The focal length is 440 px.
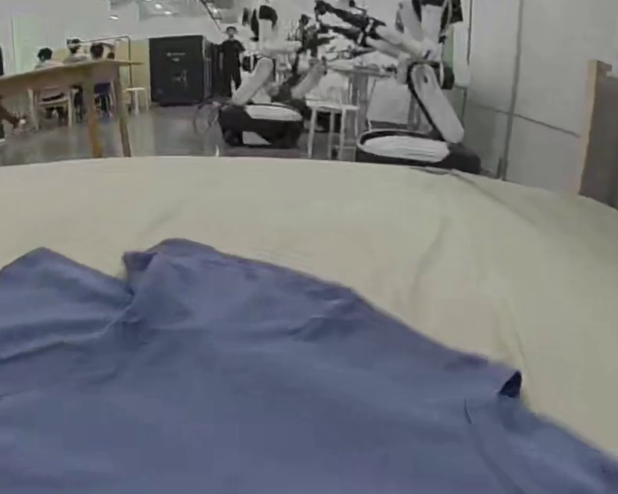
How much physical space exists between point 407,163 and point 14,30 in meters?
6.422

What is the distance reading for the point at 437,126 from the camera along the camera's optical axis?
2524 mm

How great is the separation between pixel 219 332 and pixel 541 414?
9.30 inches

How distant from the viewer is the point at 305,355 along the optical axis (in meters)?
0.298

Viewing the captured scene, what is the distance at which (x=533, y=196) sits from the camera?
95.5 centimetres

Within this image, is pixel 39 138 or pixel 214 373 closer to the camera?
pixel 214 373

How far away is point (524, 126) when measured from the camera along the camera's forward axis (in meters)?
3.000

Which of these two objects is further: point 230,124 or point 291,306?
point 230,124

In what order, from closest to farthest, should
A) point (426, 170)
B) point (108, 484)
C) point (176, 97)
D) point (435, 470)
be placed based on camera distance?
point (108, 484)
point (435, 470)
point (426, 170)
point (176, 97)

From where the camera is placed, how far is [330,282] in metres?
0.398

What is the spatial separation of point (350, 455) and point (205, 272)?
0.230m

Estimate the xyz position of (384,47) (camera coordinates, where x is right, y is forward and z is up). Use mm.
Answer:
(457, 2387, 1129)

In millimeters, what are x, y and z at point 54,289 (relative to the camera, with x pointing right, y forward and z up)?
(-233, 363, -31)

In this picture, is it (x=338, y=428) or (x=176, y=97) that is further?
(x=176, y=97)

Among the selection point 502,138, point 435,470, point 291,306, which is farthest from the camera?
point 502,138

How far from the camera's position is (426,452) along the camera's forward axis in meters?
0.225

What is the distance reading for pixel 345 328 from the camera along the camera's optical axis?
0.335 metres

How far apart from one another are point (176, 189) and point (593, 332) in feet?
2.047

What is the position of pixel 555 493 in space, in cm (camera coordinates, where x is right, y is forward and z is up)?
(14.6, 20.1, -12.5)

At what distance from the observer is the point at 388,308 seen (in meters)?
0.384

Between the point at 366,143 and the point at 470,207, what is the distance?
188.4 centimetres

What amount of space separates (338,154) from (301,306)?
324.7 cm

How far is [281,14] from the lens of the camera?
137.94 inches
